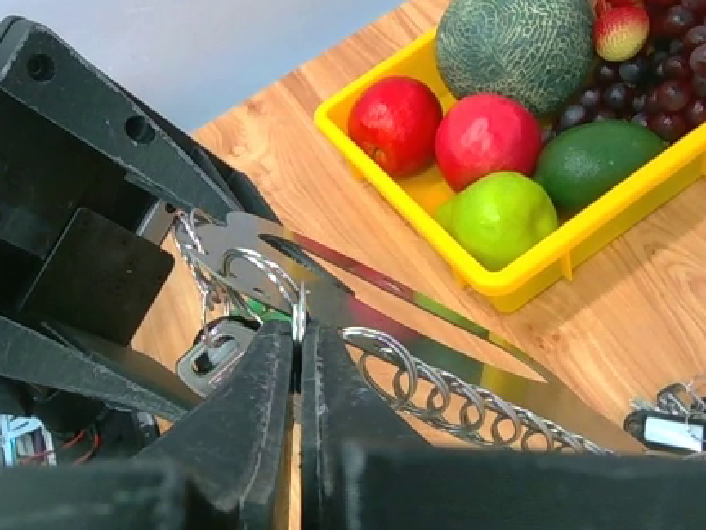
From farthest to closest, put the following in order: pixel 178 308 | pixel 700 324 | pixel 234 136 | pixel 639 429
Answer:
pixel 234 136 > pixel 178 308 > pixel 700 324 > pixel 639 429

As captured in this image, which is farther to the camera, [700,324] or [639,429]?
[700,324]

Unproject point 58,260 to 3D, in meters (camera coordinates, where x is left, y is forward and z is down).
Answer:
(0.096, 0.221, -0.001)

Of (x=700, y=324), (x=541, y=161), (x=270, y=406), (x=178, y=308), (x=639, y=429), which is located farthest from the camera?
(x=178, y=308)

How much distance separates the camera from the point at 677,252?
492 millimetres

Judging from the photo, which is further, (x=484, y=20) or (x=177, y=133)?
(x=484, y=20)

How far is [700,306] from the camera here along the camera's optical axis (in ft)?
1.529

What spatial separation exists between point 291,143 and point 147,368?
48.3 cm

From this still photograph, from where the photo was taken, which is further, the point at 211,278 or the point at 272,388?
the point at 211,278

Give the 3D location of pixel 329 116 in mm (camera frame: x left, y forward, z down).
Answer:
(21, 589, -125)

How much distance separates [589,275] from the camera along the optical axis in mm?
501

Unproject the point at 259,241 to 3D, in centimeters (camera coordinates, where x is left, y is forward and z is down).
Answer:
(2.7, 20.1, -0.7)

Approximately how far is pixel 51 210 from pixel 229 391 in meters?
0.144

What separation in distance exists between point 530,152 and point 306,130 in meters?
0.247

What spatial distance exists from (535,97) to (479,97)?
44 millimetres

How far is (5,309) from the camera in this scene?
0.206 metres

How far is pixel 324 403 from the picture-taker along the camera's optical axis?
9.7cm

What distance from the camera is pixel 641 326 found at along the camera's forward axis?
0.470 metres

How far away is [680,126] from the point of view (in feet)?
1.619

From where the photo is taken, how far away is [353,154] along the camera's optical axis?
0.550 meters

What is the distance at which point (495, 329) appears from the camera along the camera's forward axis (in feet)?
1.635

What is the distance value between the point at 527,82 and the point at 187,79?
0.383m

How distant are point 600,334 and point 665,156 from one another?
0.399 ft
